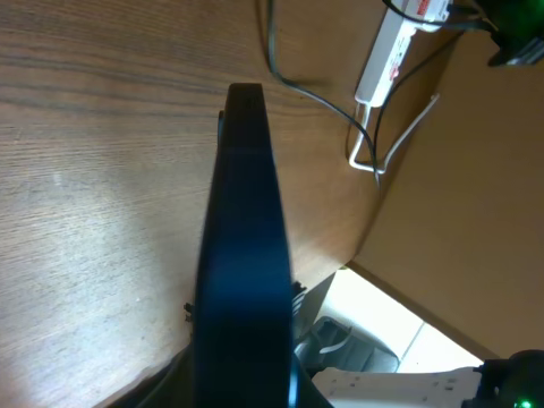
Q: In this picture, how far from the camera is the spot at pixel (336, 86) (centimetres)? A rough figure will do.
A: about 45 cm
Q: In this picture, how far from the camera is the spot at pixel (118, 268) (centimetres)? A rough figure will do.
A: about 29 cm
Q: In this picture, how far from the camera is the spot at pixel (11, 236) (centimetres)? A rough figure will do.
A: about 21 cm
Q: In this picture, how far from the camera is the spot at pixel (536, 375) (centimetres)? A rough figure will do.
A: about 30 cm
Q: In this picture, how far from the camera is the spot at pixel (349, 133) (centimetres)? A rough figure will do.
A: about 55 cm
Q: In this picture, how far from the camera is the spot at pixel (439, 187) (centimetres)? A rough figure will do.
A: about 84 cm
